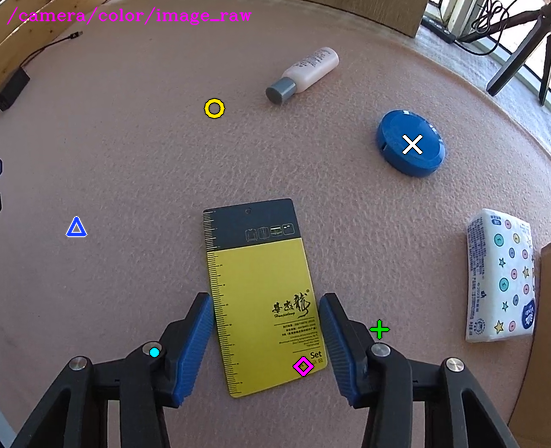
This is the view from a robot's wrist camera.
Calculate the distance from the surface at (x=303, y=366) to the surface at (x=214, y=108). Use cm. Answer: The actual distance between the surface at (x=303, y=366) and the surface at (x=214, y=108) is close to 17.5 centimetres.
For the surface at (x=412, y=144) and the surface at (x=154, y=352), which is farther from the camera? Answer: Ranking the surface at (x=412, y=144) and the surface at (x=154, y=352) by depth, the farther comes out as the surface at (x=412, y=144).
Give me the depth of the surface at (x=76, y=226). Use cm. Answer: The distance from the camera to the surface at (x=76, y=226) is 14.1 centimetres.
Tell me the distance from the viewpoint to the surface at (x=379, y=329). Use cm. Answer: The depth of the surface at (x=379, y=329) is 12.1 centimetres.
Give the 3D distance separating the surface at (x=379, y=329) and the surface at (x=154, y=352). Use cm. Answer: Straight-line distance, the surface at (x=379, y=329) to the surface at (x=154, y=352): 10.8 centimetres.
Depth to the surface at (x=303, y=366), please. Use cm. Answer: The depth at the surface at (x=303, y=366) is 11.3 centimetres.
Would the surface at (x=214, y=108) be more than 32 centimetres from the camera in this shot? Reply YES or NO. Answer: NO
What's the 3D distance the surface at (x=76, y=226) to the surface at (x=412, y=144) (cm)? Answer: The Euclidean distance from the surface at (x=76, y=226) to the surface at (x=412, y=144) measures 23.1 centimetres.
